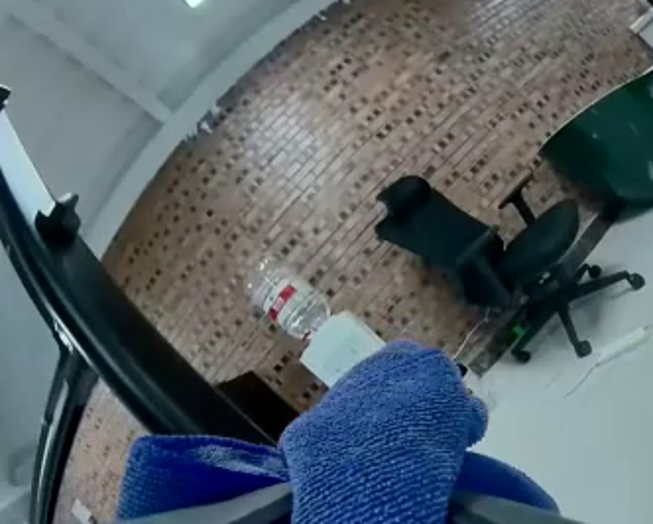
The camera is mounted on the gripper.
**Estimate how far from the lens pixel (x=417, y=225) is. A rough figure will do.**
55in

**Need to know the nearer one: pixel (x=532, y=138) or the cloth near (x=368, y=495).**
The cloth near (x=368, y=495)

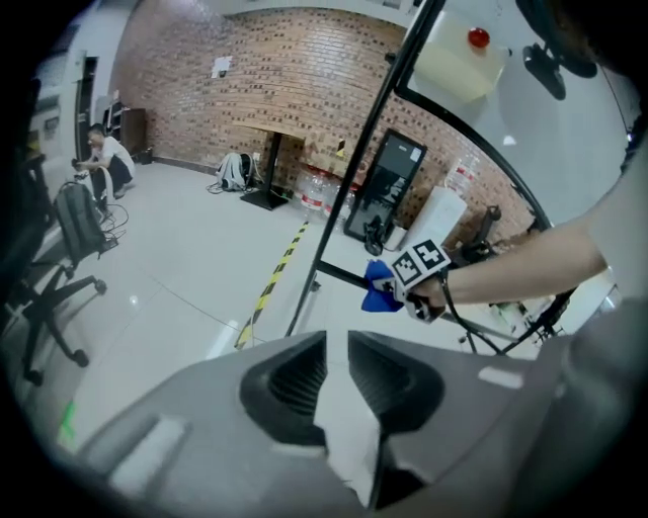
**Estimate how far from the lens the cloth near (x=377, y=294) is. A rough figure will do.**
15in

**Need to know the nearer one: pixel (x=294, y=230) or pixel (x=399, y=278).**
Pixel (x=399, y=278)

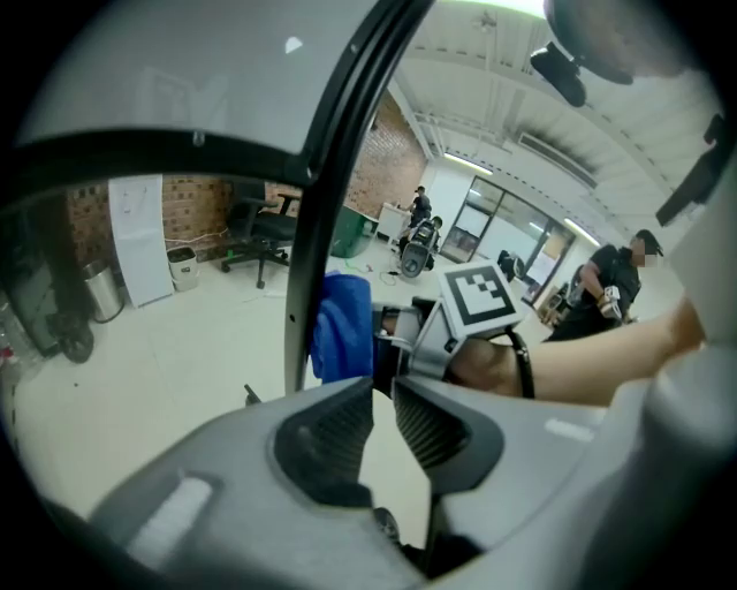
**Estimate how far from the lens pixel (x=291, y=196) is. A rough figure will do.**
50in

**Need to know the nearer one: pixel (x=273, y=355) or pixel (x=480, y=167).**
Pixel (x=273, y=355)

